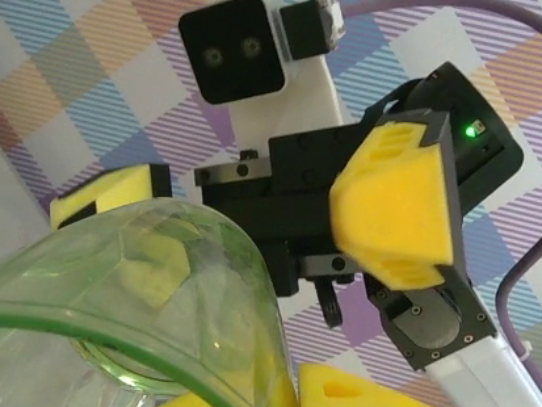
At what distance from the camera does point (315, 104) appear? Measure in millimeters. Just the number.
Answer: 230
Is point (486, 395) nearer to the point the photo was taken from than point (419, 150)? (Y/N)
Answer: N
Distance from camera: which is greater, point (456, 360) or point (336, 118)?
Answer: point (456, 360)
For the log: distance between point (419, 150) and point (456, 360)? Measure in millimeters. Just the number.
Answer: 217
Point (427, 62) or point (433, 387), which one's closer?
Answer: point (427, 62)
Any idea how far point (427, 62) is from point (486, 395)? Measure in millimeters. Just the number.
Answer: 450
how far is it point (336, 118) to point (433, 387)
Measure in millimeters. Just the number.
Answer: 643
